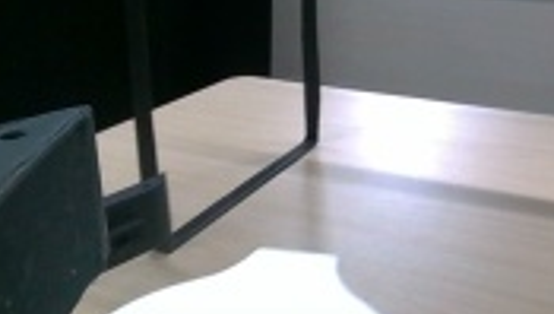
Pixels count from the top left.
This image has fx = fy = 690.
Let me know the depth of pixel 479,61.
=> 1.66m.
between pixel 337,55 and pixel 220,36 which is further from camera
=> Pixel 337,55.
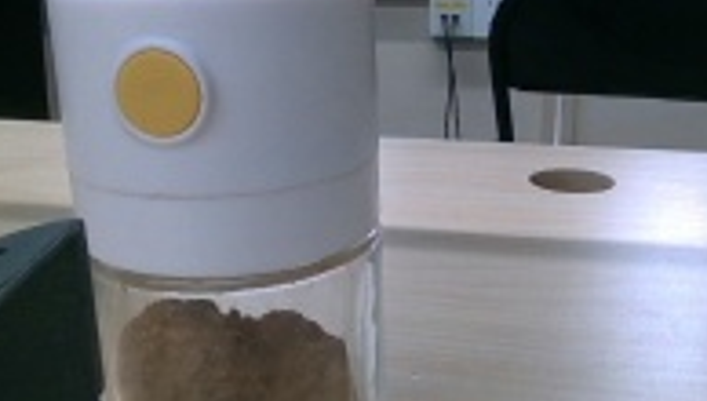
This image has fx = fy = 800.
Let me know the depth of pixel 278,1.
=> 0.13m.
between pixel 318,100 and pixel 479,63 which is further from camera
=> Pixel 479,63.
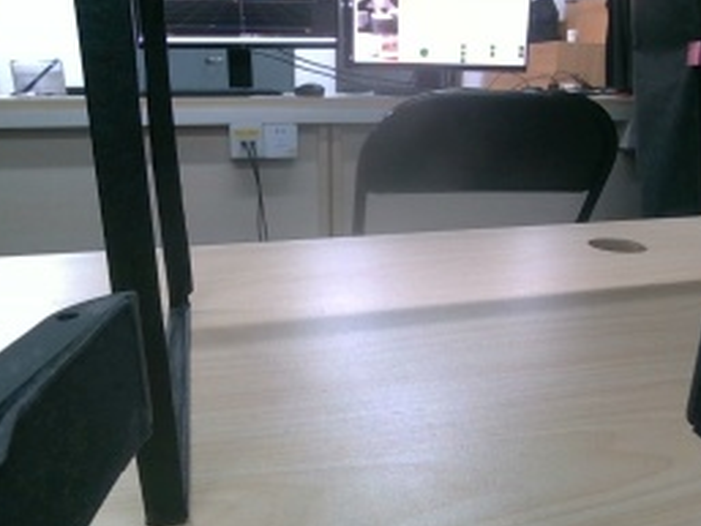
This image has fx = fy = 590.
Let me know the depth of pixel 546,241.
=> 0.54m.
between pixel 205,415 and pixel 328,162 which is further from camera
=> Pixel 328,162.
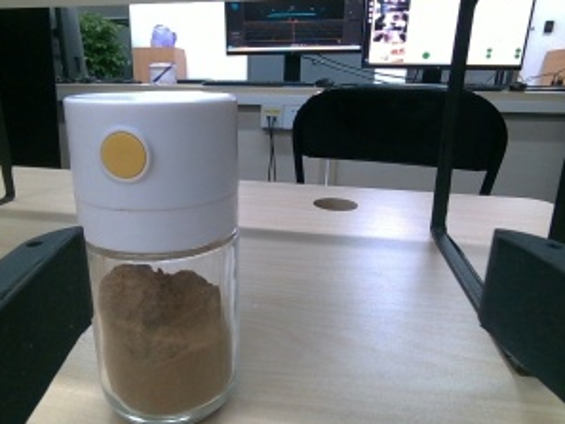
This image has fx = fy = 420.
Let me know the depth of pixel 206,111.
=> 0.13m.
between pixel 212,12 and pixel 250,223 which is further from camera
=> Pixel 212,12.
